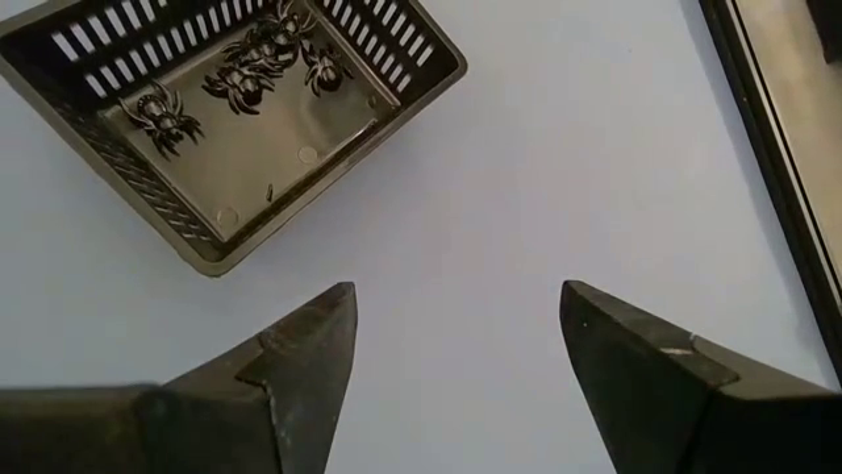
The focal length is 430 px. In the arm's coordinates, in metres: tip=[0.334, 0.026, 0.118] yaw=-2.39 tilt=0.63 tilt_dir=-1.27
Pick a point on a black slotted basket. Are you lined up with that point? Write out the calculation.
Black slotted basket: at (88, 50)
Spot straight below the gripper: (365, 317)
Offset right in the image: about -0.125 m
Offset up in the image: about 0.105 m
Image right, in the arm's axes = (cos(yaw), sin(yaw)) = (cos(-2.39), sin(-2.39)) = (-0.731, -0.683)
Image up, in the arm's axes = (-sin(yaw), cos(yaw)) = (0.683, -0.731)
Move = offset right * image right + offset up * image up = -0.125 * (-0.731, -0.683) + 0.105 * (0.683, -0.731) = (0.163, 0.009) m
New position = tip + move = (0.334, 0.026) + (0.163, 0.009) = (0.497, 0.035) m
Length of the move = sqrt(0.163^2 + 0.009^2) = 0.163 m
Lined up (within 0.02 m)? 0.163 >= 0.02, so no
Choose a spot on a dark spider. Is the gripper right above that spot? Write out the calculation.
Dark spider: at (159, 117)
Spot straight below the gripper: (365, 317)
Offset right in the image: about -0.104 m
Offset up in the image: about 0.093 m
Image right, in the arm's axes = (cos(yaw), sin(yaw)) = (cos(-2.39), sin(-2.39)) = (-0.731, -0.683)
Image up, in the arm's axes = (-sin(yaw), cos(yaw)) = (0.683, -0.731)
Move = offset right * image right + offset up * image up = -0.104 * (-0.731, -0.683) + 0.093 * (0.683, -0.731) = (0.140, 0.003) m
New position = tip + move = (0.334, 0.026) + (0.140, 0.003) = (0.474, 0.029) m
Length of the move = sqrt(0.140^2 + 0.003^2) = 0.140 m
Lined up (within 0.02 m)? 0.140 >= 0.02, so no
